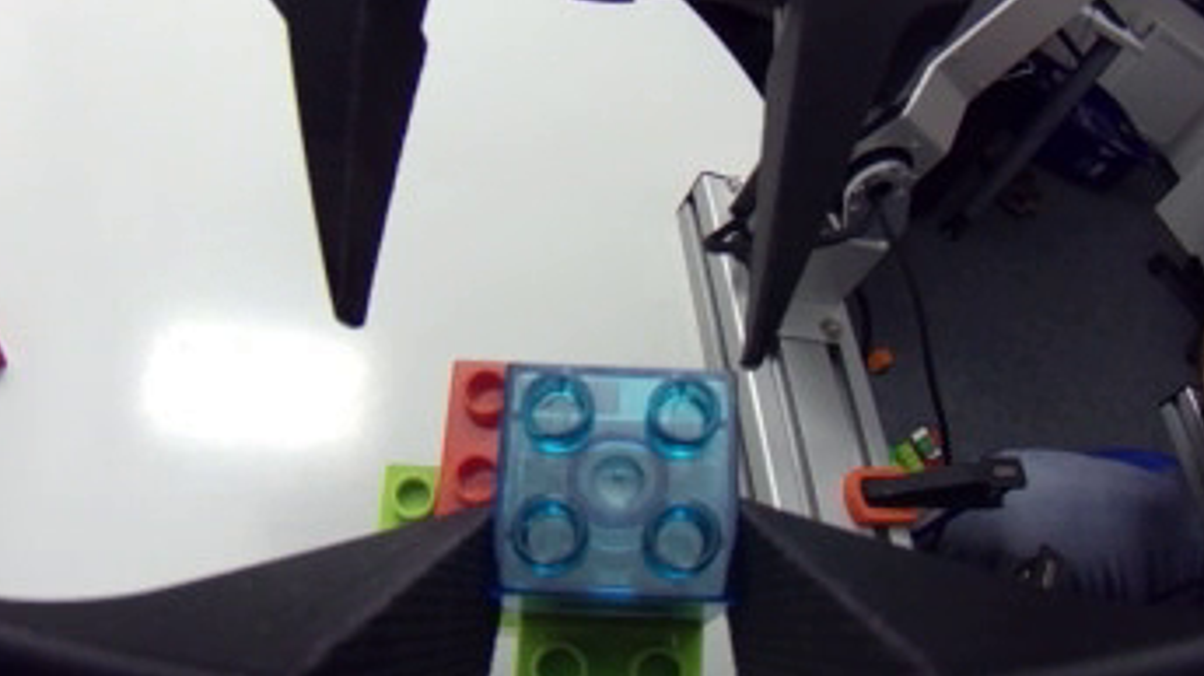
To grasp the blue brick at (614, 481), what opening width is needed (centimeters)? 3.0 centimeters or so.
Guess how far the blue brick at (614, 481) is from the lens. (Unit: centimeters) Maybe 9.8 centimeters.
